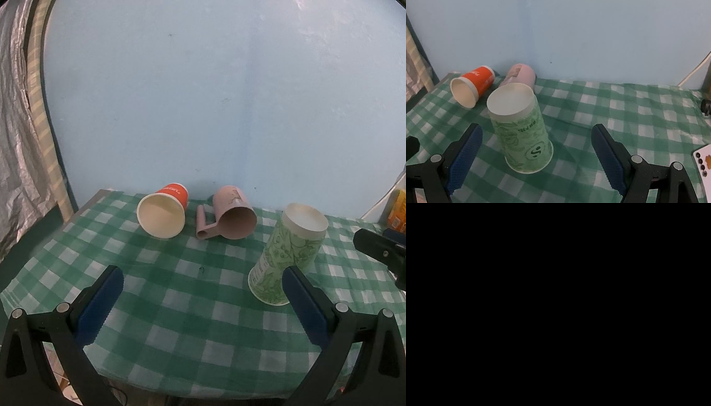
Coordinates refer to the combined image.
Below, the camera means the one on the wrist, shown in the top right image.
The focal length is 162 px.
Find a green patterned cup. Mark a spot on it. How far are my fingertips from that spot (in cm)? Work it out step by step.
Where the fingertips would meet: pixel (538, 129), depth ≈ 12.9 cm
Green patterned cup: pixel (521, 131), depth ≈ 18.0 cm
Ahead = object depth - fingertip depth = 18.0 - 12.9 = 5.1 cm
Right of the fingertips ≈ -1.9 cm
Down from the fingertips ≈ 1.7 cm
Total distance = √(ahead² + right² + down²) = √(5.1² + (-1.9)² + 1.7²) = 5.7 cm
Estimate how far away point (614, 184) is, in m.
0.067
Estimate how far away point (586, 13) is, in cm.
31.3
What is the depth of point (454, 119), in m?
0.355
